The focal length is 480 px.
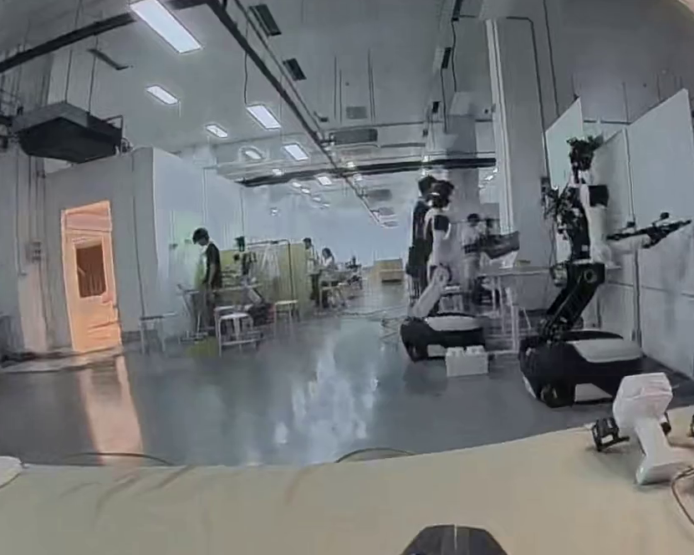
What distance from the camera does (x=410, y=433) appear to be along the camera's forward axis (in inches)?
94.97

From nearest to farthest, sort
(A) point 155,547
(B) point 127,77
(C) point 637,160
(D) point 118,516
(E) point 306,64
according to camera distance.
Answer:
(A) point 155,547 → (D) point 118,516 → (C) point 637,160 → (B) point 127,77 → (E) point 306,64

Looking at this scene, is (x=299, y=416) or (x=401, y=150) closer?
(x=299, y=416)

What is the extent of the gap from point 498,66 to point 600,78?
172.9cm

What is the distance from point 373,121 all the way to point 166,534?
7.707 m

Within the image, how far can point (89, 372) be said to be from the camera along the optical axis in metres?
5.220

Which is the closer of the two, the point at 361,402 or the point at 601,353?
the point at 601,353

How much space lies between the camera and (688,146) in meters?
2.104

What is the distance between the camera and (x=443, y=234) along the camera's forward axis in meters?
4.015

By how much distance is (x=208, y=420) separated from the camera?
312.5 cm

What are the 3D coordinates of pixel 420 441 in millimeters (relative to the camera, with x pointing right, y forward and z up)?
(355, 2277, -828)

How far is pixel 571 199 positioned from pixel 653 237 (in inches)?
20.08

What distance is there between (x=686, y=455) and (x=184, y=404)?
11.819 feet

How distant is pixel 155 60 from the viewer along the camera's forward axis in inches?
257.87

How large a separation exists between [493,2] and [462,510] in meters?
4.818

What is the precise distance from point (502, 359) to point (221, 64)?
5.898 meters

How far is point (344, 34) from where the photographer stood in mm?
6991

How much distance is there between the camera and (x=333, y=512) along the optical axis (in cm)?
73.2

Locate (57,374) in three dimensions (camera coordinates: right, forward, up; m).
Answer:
(-3.741, 5.356, -1.089)

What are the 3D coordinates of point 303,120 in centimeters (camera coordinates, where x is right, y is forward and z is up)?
(-77.1, 758.2, 254.3)

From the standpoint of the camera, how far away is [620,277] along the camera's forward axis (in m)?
3.353

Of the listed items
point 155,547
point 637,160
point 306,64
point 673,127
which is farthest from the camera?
point 306,64
